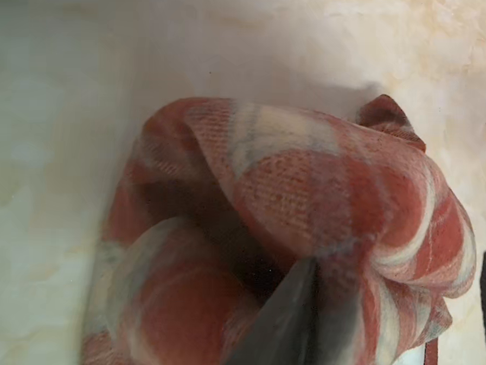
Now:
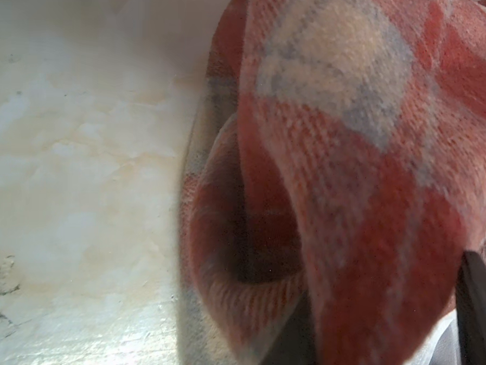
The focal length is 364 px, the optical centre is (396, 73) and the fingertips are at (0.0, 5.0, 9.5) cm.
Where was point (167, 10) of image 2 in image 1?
[54, 191]
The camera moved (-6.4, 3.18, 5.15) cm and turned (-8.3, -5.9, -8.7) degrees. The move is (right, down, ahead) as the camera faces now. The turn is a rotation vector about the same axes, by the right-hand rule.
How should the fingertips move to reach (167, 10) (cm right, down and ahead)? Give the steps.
Match in image 1: (54, 191)
Lens distortion: small, but non-square pixels can throw off triangulation
Depth ~ 18.1 cm
Right of the camera = (x - centre x) * depth / focal length = (167 - 396) * 18.1 / 364 = -11.4 cm
Down from the camera = (y - centre y) * depth / focal length = (10 - 73) * 18.1 / 364 = -3.1 cm
From the fingertips = (right, down, depth) - fingertips = (-11.4, -3.1, 18.1) - (0.0, 5.0, 9.5) = (-11.4, -8.1, 8.6) cm
Between the fingers? no
